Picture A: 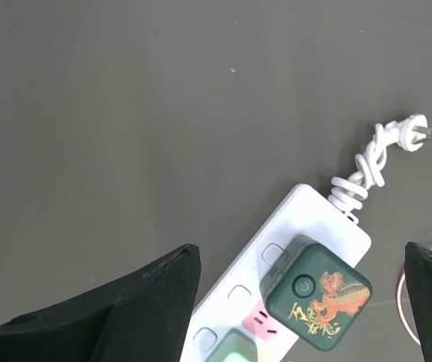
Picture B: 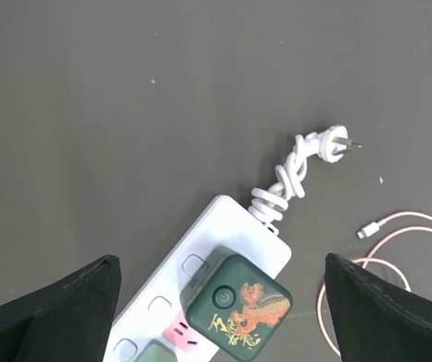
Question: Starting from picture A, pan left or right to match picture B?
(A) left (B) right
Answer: B

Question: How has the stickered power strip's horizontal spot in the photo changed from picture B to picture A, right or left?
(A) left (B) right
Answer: B

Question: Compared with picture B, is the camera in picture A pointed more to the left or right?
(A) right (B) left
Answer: B

